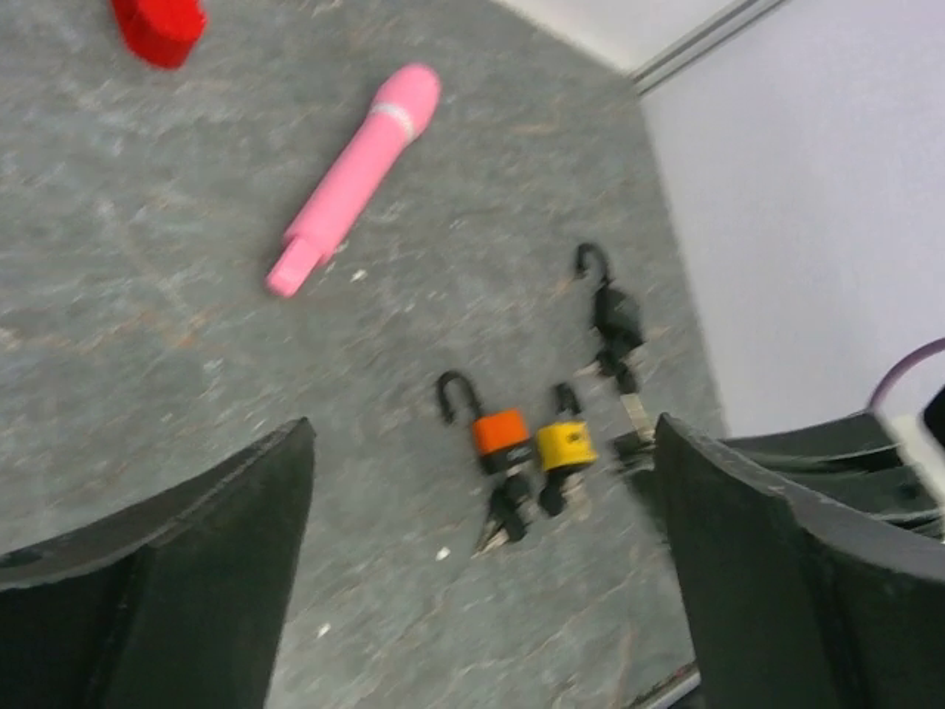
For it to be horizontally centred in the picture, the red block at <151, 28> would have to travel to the right.
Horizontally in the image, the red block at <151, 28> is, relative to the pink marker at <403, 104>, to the left.
